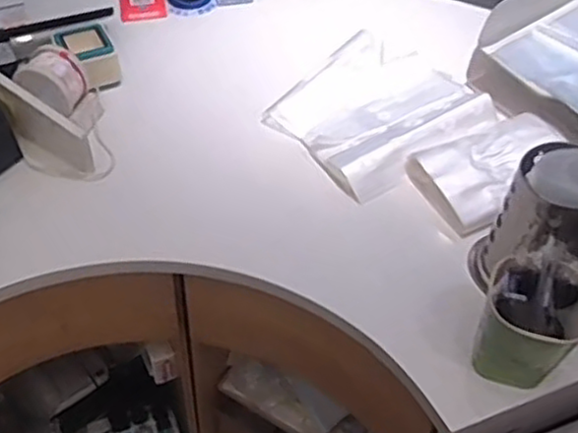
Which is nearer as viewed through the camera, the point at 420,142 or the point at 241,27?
the point at 420,142

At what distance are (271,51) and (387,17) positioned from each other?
18.8cm

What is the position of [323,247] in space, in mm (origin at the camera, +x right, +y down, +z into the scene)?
(43, 40, 898)

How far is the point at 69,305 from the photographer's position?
0.996m

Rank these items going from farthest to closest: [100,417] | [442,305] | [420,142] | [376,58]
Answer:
[100,417] > [376,58] > [420,142] > [442,305]

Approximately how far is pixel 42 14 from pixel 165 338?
60.1cm

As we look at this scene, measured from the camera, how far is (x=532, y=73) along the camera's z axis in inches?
38.96

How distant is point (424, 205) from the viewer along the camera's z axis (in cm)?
92.0

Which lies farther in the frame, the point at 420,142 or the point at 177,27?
the point at 177,27

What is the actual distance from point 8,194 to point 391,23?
25.05 inches

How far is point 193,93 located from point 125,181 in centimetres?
19.9

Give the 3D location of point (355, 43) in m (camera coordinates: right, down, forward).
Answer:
(0.101, -0.267, 1.124)

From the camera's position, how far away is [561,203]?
71.8cm

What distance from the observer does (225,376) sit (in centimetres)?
121.8

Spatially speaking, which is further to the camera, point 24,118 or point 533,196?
point 24,118

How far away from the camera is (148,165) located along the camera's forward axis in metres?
0.992

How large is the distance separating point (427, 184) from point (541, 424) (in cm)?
31.8

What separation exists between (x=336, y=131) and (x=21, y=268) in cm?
47.0

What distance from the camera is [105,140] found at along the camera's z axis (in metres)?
1.017

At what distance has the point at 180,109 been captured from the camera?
106.4 centimetres

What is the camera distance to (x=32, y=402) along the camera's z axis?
4.258 ft

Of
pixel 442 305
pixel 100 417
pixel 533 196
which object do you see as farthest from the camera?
pixel 100 417

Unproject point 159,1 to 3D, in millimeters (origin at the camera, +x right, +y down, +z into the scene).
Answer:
(-228, -375, 1231)
